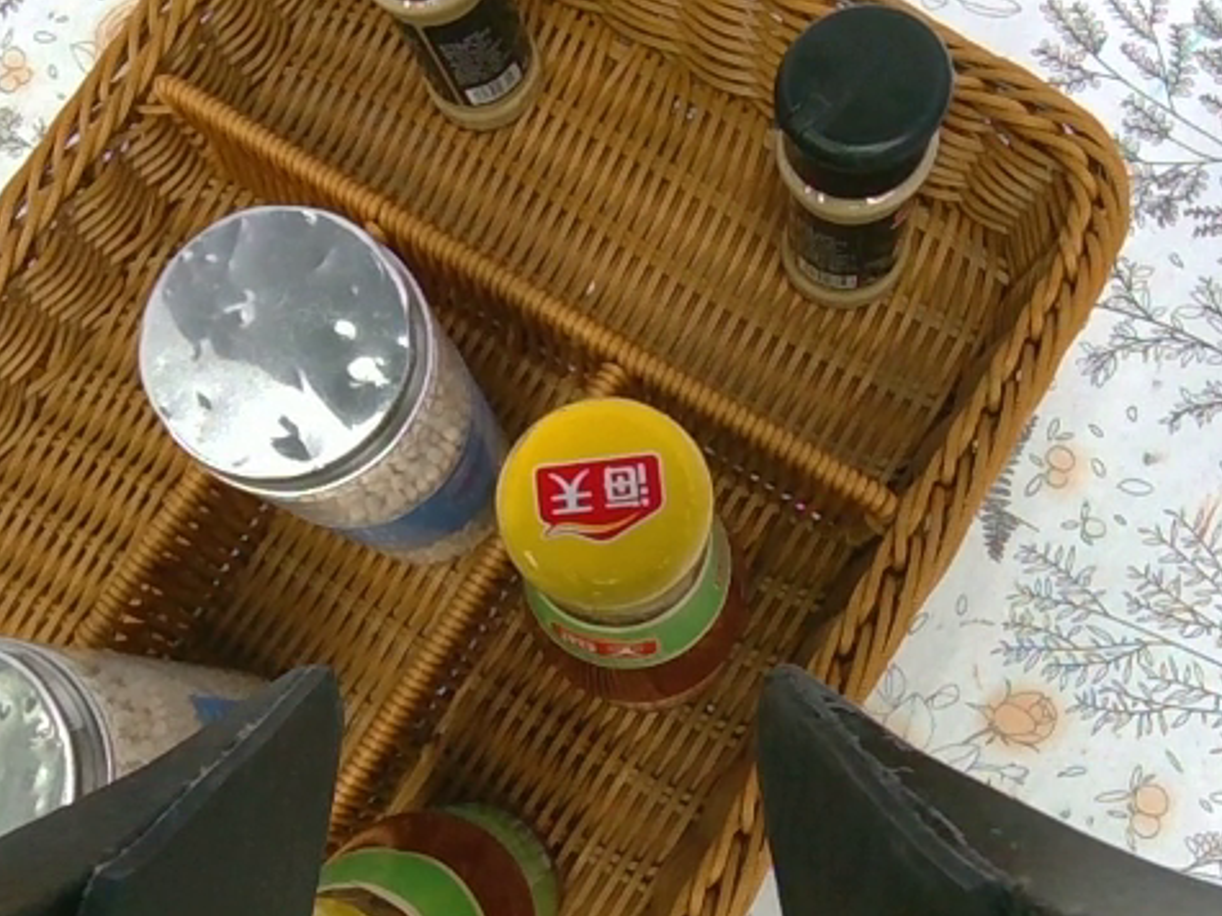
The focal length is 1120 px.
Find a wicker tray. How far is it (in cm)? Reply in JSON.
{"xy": [3, 510], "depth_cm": 37.9}
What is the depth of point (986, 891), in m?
0.073
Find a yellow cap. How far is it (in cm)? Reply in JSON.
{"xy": [603, 497], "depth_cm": 16.7}
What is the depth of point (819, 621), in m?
0.340
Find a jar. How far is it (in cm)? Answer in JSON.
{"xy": [307, 379], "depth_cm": 21.8}
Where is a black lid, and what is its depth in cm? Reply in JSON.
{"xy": [868, 65], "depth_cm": 25.9}
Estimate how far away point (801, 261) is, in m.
0.337
